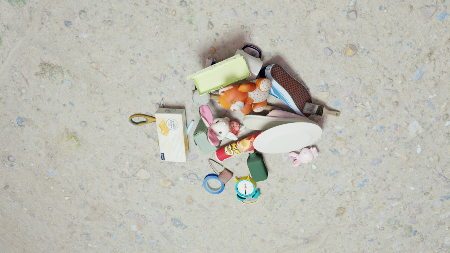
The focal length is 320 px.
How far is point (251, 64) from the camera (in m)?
1.05
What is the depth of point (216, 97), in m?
1.13
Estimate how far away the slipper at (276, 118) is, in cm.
115.2
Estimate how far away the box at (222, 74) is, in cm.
103.6
